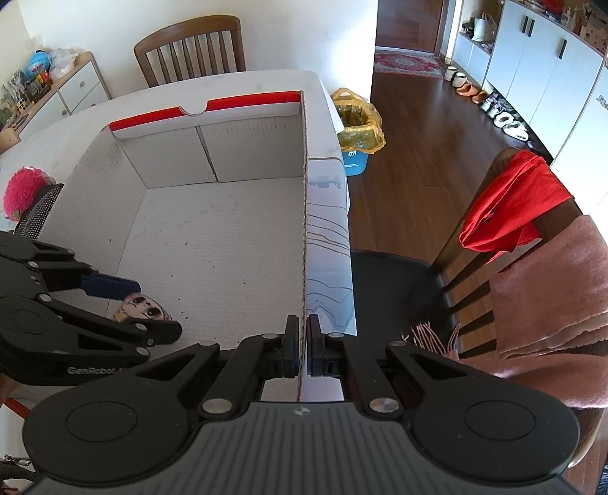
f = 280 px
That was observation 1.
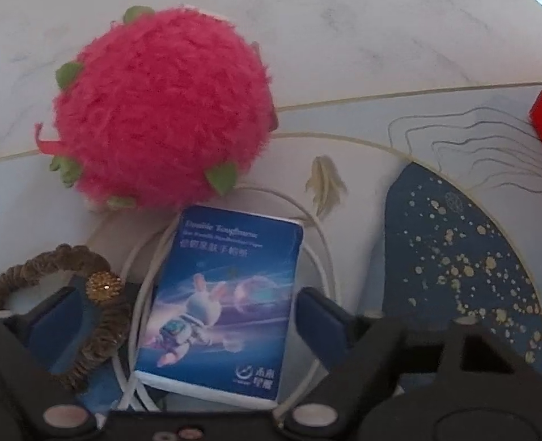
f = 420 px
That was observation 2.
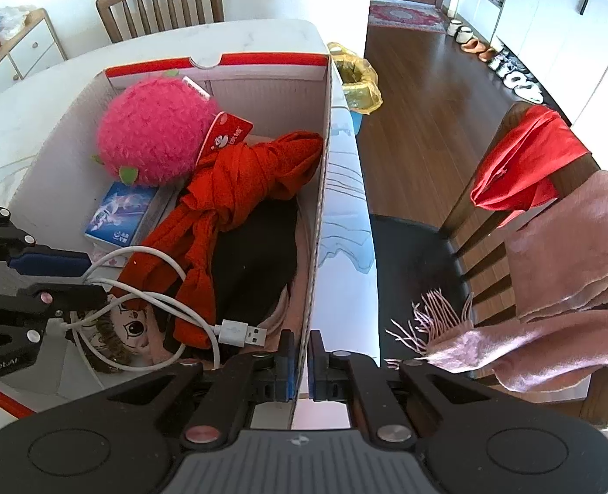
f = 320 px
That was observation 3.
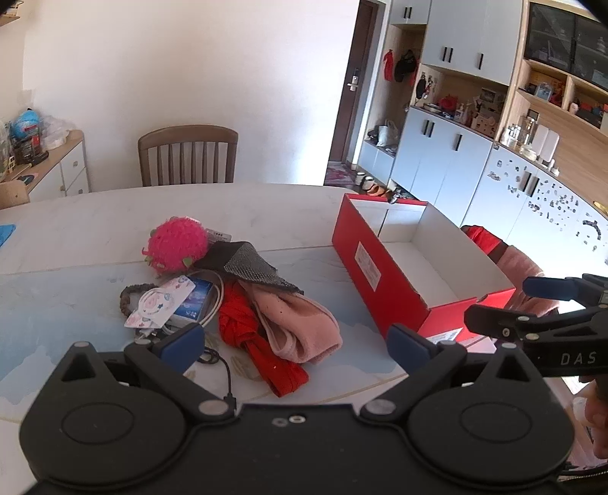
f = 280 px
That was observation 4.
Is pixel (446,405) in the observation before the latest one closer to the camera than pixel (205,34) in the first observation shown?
yes

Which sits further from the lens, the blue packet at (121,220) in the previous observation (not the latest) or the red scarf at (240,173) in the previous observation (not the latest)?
the blue packet

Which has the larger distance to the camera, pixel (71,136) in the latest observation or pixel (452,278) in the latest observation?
pixel (71,136) in the latest observation

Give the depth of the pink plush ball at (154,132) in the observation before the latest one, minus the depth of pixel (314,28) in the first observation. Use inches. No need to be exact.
-27 inches

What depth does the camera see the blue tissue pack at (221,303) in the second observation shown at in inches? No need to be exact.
6 inches

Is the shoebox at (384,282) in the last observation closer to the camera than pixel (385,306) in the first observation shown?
yes

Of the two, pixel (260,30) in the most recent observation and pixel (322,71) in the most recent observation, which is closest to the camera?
pixel (260,30) in the most recent observation

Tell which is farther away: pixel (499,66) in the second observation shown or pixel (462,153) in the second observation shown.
pixel (499,66) in the second observation shown

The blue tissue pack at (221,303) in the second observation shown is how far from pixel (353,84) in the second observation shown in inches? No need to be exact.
7 inches

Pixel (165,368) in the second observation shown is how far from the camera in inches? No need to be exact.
5 inches

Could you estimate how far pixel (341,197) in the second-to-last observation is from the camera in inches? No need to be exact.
11 inches

